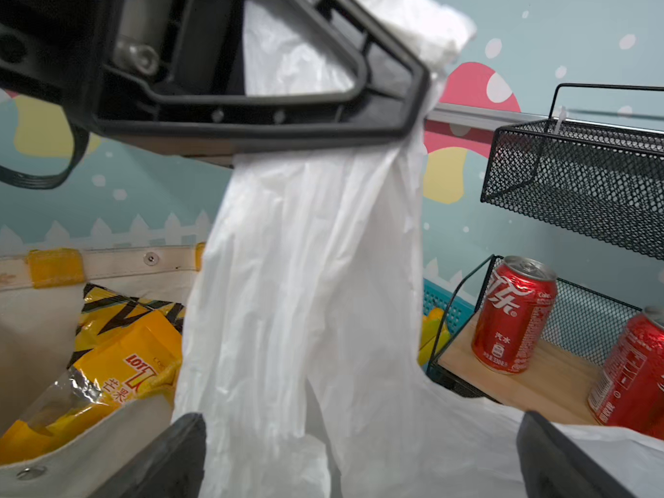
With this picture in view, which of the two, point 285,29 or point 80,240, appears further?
point 80,240

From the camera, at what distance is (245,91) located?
0.323ft

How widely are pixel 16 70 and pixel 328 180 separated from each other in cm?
8.3

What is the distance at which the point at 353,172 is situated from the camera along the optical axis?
8.2cm

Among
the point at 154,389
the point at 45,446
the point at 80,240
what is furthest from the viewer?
the point at 80,240

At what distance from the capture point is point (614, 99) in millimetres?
397

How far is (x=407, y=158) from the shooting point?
0.080 m

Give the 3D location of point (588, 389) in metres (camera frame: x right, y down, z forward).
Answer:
(0.290, 0.148, 0.341)

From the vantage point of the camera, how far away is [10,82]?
91 mm

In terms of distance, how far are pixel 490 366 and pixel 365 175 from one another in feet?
1.145

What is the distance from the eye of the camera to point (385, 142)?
0.254 ft

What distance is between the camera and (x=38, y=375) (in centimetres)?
37.1

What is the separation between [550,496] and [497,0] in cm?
63.7

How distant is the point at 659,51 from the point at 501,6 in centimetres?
23.1

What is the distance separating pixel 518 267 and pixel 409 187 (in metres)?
0.304

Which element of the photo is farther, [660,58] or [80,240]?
[80,240]

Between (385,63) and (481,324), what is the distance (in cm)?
34.8

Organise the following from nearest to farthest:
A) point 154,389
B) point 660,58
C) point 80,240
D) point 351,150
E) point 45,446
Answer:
point 351,150
point 154,389
point 45,446
point 660,58
point 80,240

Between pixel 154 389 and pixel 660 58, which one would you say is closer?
pixel 154 389

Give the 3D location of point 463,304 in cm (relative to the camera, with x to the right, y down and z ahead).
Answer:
(25.5, 9.9, 60.4)

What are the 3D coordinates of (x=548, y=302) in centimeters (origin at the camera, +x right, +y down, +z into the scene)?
(22.0, 5.0, 30.9)

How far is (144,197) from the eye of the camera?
2.215 ft

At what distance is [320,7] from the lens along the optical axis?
0.259ft
